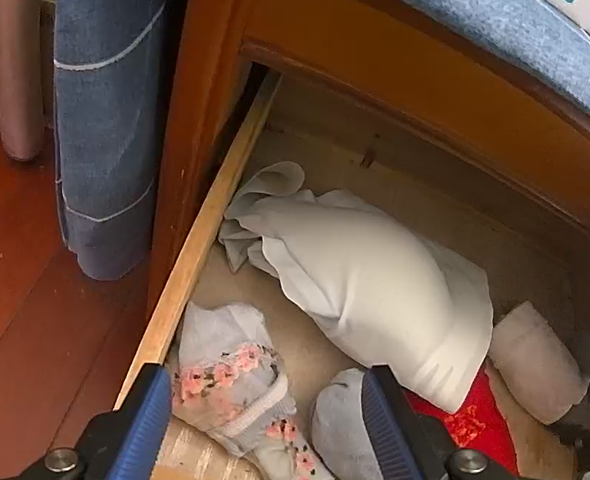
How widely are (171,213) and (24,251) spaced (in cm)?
31.3

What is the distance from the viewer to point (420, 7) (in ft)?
0.342

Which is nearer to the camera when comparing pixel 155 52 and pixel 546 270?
pixel 155 52

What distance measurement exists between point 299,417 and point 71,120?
205 mm

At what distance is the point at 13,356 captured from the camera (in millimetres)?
427

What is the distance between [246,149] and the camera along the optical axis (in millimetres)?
257

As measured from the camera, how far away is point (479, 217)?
15.40 inches

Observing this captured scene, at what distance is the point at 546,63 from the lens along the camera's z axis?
0.347ft

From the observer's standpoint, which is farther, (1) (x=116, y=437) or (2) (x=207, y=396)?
(2) (x=207, y=396)

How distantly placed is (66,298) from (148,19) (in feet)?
1.347

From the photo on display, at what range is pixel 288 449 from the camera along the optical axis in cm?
23.2

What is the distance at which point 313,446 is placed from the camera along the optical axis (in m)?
0.242

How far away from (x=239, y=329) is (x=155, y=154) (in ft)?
0.386

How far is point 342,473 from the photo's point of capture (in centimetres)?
22.5

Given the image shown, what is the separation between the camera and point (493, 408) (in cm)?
25.6

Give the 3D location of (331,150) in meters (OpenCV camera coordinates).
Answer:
(0.030, -0.074, 0.366)

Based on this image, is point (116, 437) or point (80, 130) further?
point (80, 130)

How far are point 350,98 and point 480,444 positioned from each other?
0.212 meters

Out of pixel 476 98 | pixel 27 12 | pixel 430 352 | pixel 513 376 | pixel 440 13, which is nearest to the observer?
pixel 440 13

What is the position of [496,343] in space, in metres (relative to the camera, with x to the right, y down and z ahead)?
(0.153, 0.077, 0.309)

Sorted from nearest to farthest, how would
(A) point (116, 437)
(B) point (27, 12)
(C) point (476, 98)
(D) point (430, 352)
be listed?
1. (A) point (116, 437)
2. (C) point (476, 98)
3. (D) point (430, 352)
4. (B) point (27, 12)

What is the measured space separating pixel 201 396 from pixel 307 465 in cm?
7.5

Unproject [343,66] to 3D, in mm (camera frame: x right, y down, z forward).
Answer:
(23, -78, 190)
